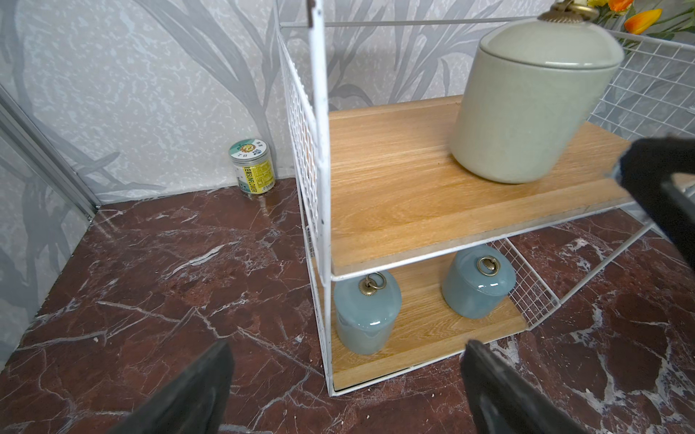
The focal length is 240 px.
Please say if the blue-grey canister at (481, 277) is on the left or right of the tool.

right

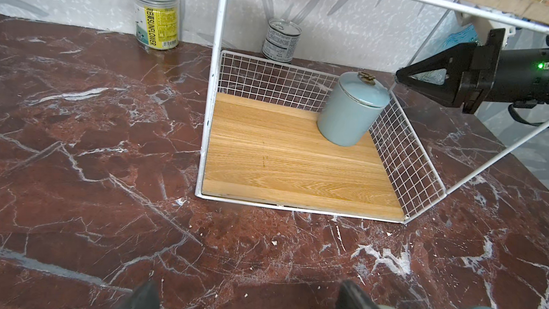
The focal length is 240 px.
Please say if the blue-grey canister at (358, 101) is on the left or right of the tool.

right

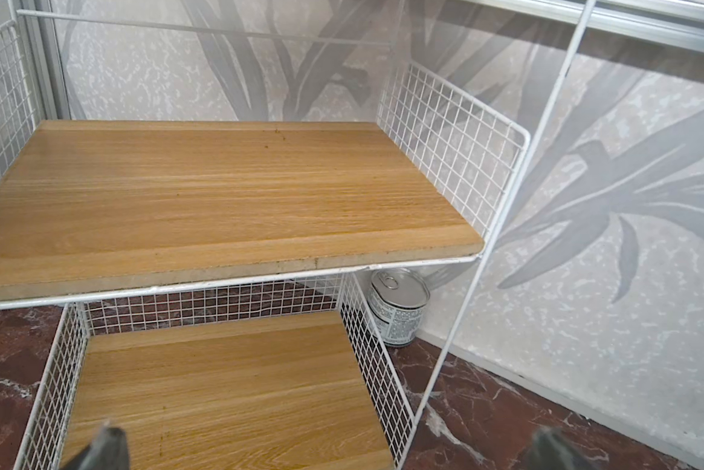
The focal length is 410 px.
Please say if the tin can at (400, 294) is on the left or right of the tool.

right

